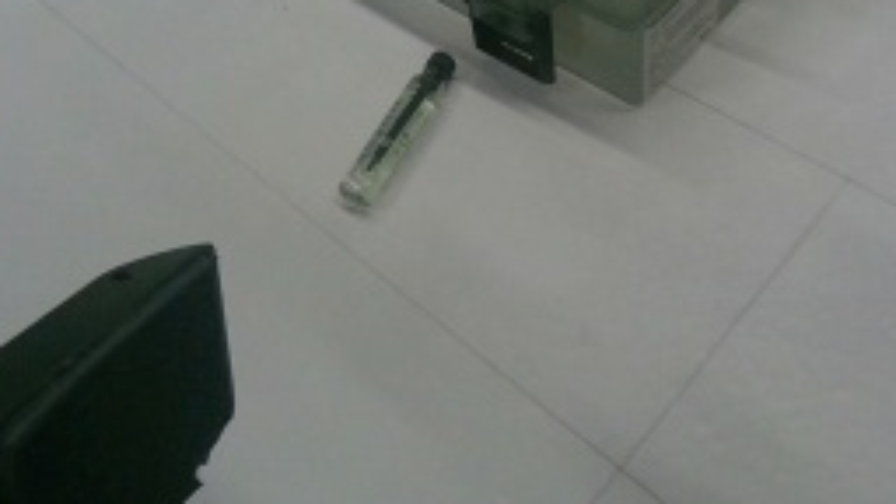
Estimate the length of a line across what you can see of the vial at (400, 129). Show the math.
Physical span ~ 5.2 cm
Endpoints: (350, 206), (449, 57)
Span in the image = sqrt((449 - 350)**2 + (206 - 57)**2) = 179 px
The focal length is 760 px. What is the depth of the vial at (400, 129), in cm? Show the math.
Depth = focal length * physical span / span in the image = 760 * 5.2 / 179 = 22.1 cm
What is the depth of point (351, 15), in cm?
24.6
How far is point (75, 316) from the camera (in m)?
0.07
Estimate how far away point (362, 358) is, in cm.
18.3
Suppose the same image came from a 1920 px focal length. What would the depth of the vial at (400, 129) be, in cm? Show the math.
Depth = focal length * physical span / span in the image = 1920 * 5.2 / 179 = 55.8 cm
